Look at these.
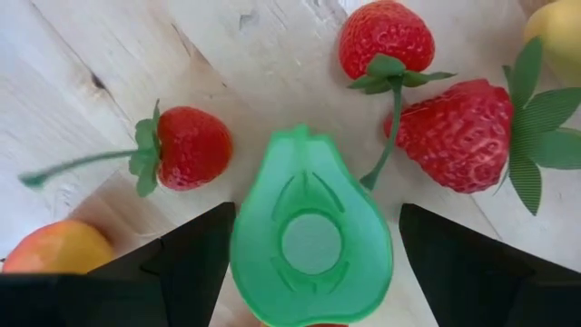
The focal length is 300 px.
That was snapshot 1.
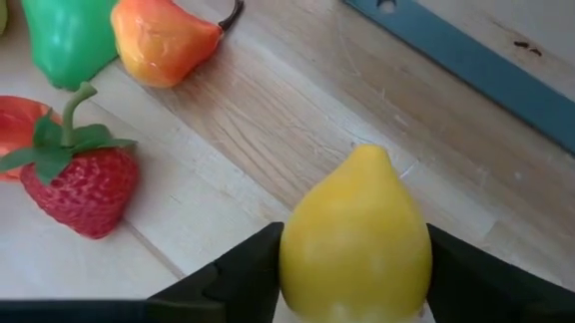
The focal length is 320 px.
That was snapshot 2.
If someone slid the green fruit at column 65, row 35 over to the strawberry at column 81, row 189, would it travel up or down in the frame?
Down
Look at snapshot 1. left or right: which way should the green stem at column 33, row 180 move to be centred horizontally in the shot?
Right
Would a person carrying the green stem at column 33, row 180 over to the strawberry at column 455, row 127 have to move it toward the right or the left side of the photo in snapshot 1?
Right
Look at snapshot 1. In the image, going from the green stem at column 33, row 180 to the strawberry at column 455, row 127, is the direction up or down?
Up
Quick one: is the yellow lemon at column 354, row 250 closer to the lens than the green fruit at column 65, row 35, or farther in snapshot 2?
Closer
